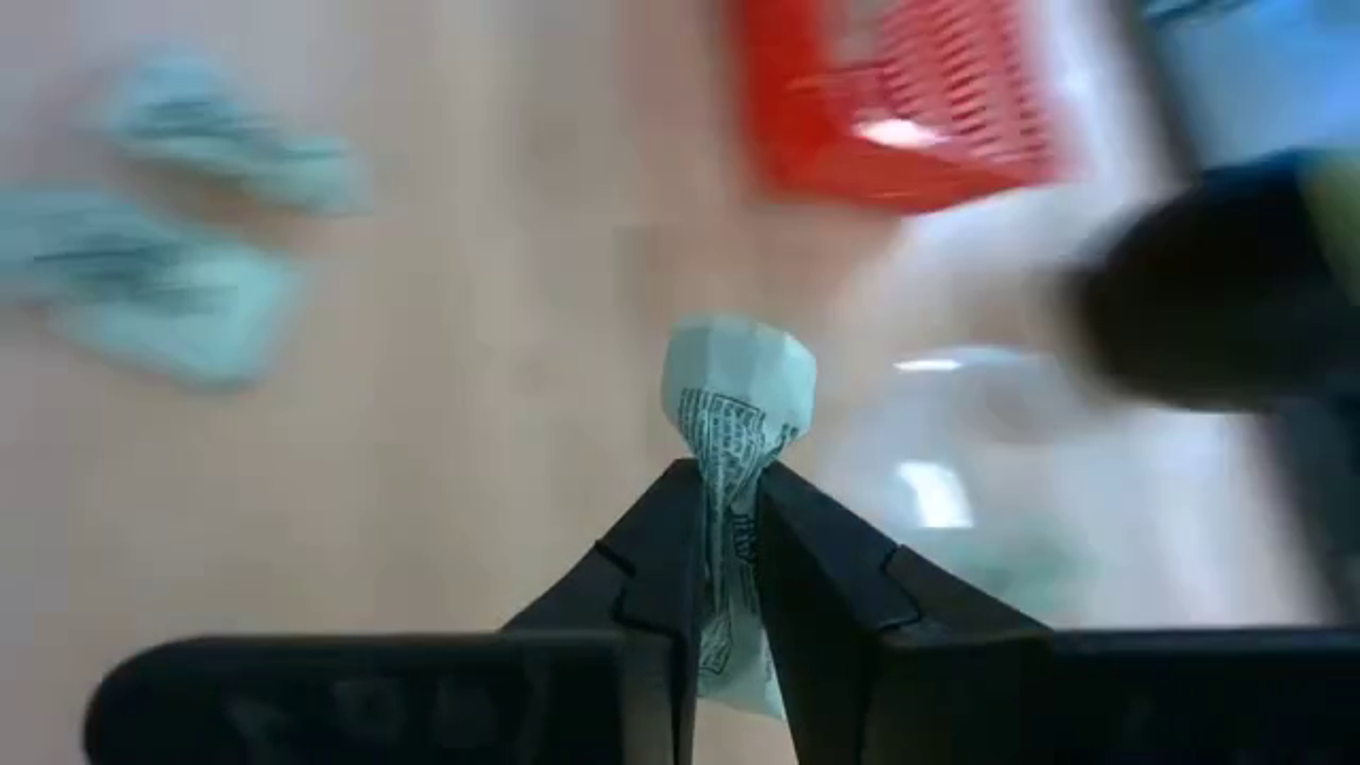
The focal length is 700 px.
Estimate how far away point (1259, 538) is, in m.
0.360
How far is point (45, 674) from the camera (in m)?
0.123
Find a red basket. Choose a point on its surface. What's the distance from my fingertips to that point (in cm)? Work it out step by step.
Where the fingertips would meet: at (743, 498), depth ~ 10.9 cm
Red basket: at (895, 128), depth ~ 20.9 cm
Ahead = object depth - fingertip depth = 20.9 - 10.9 = 10.0 cm
Right of the fingertips ~ 5.6 cm
Down from the fingertips ~ -9.5 cm
Straight-line distance = sqrt(ahead**2 + right**2 + down**2) = sqrt(10.0**2 + 5.6**2 + (-9.5)**2) = 14.9 cm
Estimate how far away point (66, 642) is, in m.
0.126
